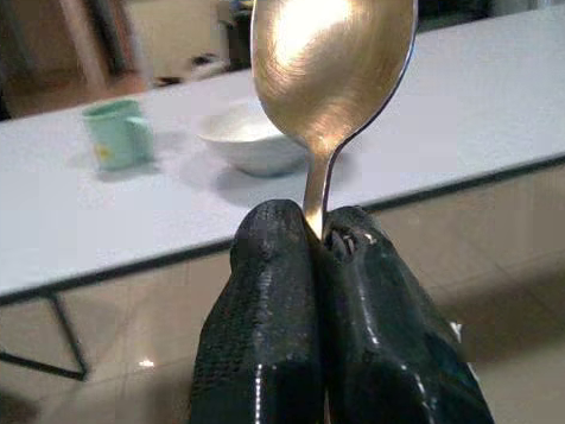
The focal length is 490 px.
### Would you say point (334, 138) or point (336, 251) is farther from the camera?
Point (334, 138)

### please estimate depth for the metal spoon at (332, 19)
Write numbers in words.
Twelve centimetres

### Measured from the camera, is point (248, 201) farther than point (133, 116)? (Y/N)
N

